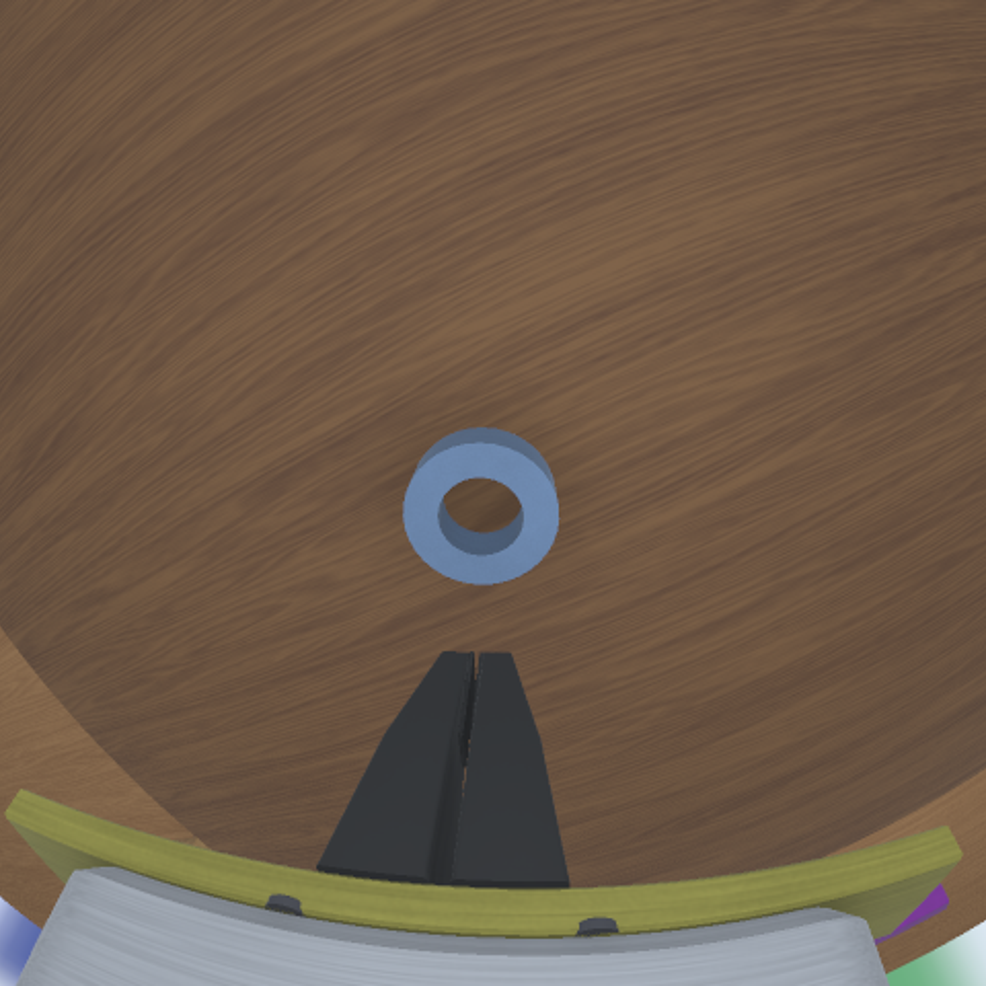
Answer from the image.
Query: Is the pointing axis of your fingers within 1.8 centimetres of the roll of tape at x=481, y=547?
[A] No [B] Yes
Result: A
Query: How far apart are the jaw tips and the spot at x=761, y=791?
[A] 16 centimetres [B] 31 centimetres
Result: B
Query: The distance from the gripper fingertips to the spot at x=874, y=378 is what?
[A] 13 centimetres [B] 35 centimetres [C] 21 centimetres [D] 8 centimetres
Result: C
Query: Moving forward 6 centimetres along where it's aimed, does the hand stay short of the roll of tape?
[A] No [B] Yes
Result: B
